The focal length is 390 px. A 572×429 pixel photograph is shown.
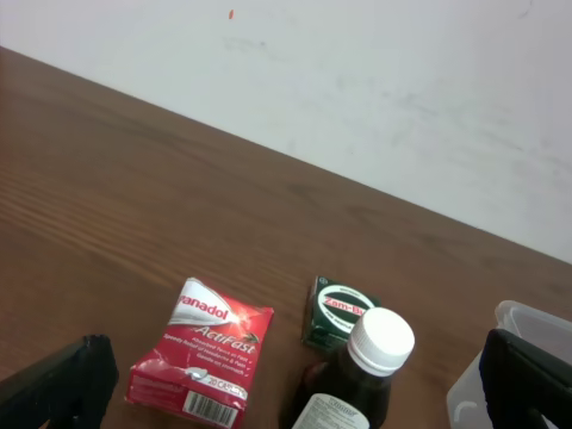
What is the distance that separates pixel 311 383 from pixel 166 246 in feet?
0.653

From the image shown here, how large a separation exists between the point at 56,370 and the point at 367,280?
14.57 inches

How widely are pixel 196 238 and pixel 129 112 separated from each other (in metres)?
0.300

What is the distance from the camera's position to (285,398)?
27.2 centimetres

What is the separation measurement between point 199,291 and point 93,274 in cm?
9.6

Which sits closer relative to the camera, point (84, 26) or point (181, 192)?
point (181, 192)

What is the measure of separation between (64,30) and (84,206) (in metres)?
0.396

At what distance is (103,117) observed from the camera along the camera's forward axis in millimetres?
542

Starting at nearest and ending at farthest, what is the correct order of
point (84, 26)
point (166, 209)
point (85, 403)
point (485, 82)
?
point (85, 403)
point (166, 209)
point (485, 82)
point (84, 26)

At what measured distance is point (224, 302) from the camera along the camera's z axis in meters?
0.280

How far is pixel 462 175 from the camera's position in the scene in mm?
599

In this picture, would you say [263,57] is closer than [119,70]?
Yes

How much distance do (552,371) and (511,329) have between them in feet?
0.728

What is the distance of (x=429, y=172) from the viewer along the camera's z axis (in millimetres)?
605

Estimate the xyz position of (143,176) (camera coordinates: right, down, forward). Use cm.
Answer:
(-16.4, -4.3, 44.7)

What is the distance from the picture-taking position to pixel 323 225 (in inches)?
19.04

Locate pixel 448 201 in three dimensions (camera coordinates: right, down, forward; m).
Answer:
(0.263, -0.020, 0.623)

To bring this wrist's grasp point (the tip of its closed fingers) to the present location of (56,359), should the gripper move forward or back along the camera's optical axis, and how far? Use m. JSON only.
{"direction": "back", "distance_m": 0.018}

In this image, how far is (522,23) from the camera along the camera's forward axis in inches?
19.44

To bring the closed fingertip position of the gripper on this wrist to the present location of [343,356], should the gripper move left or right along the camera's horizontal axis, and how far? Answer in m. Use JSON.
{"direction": "right", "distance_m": 0.031}

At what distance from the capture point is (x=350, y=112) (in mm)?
584

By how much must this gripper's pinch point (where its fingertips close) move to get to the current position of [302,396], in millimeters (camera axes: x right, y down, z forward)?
(10, 77, 140)

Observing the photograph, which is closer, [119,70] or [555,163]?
[555,163]

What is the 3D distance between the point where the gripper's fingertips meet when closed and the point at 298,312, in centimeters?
25.6

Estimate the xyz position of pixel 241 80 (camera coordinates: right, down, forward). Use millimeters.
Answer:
(-68, -205, 592)

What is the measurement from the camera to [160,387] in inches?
8.94

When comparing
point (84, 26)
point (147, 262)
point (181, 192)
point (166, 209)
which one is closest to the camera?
point (147, 262)
